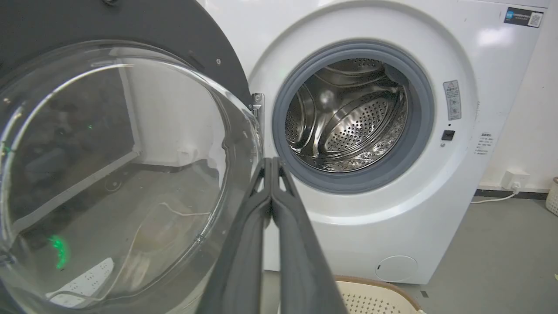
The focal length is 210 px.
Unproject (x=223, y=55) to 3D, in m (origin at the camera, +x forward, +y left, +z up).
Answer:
(0.306, 0.076, 0.141)

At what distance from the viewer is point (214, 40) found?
0.939ft

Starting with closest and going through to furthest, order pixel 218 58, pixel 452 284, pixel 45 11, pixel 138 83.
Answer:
pixel 45 11
pixel 138 83
pixel 218 58
pixel 452 284

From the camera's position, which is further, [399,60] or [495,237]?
[495,237]

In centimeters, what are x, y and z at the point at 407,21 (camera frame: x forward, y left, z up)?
(36.4, -23.3, 23.3)

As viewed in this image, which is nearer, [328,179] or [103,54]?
[103,54]

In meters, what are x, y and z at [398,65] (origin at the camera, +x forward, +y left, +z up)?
(0.391, -0.230, 0.165)

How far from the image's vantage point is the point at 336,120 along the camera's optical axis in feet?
2.70

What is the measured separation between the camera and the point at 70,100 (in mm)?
171

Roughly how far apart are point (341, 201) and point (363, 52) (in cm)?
33.8

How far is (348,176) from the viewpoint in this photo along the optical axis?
20.67 inches

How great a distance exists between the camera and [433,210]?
49.2 centimetres

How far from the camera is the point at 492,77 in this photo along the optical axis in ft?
1.20

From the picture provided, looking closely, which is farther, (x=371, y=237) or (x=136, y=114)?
(x=371, y=237)

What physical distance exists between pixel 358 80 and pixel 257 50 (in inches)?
19.19

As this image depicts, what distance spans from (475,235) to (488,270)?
17.6 centimetres

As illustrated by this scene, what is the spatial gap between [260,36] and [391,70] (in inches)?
10.69

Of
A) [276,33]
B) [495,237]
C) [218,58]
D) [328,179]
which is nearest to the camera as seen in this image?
[218,58]

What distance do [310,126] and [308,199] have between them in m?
0.38

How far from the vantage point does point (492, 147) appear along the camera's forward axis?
417mm

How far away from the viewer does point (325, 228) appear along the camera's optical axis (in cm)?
54.5

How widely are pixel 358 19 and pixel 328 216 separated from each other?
0.44 meters

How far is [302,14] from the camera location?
0.37m
